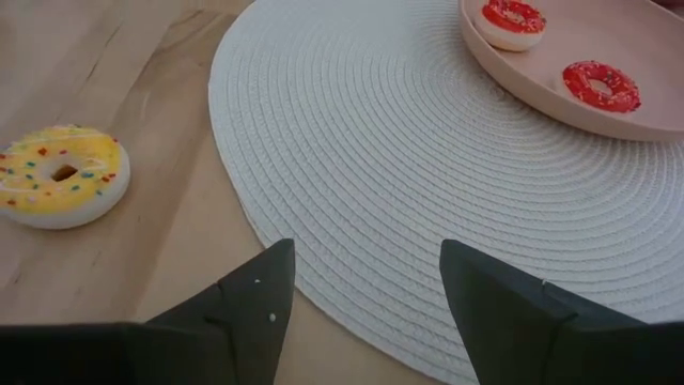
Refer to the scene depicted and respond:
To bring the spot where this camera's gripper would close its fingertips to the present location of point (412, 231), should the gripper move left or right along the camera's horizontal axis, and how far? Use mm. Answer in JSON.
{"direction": "right", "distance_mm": 23}

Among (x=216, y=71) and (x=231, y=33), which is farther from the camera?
(x=231, y=33)

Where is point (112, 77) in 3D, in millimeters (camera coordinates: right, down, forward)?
(-129, -68, 196)

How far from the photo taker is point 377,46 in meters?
0.24

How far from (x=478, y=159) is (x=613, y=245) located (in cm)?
7.8

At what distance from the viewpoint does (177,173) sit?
168mm

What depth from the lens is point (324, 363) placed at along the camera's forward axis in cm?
12.7

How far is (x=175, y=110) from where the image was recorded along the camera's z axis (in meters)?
0.19

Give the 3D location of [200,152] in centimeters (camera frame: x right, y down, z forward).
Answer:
(-7.1, -2.2, 17.5)

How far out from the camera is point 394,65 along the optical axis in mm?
233

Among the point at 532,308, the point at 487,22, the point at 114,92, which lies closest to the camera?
the point at 532,308

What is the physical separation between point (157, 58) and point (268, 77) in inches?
2.74

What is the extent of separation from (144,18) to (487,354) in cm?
27.3

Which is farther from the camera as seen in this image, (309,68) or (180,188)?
(309,68)

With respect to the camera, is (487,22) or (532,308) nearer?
(532,308)

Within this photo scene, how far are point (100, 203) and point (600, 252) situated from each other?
0.23 metres

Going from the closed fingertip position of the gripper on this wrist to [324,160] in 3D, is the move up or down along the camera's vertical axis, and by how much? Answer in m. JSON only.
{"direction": "up", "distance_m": 0.036}

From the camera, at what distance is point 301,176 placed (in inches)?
6.71

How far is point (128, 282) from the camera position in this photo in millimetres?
136

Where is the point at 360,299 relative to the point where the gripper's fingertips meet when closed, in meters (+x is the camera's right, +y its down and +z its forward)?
(-0.002, 0.023, 0.030)

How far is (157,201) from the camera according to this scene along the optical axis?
0.518 feet

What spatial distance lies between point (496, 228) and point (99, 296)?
0.569ft

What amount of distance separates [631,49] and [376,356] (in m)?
0.31

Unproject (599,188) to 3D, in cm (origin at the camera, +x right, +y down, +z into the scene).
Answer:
(14.5, -0.4, 19.4)

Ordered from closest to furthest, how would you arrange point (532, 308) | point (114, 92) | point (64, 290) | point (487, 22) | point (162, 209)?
point (532, 308), point (64, 290), point (162, 209), point (114, 92), point (487, 22)

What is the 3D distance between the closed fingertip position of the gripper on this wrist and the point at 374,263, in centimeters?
4.2

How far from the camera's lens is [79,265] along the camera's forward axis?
137 millimetres
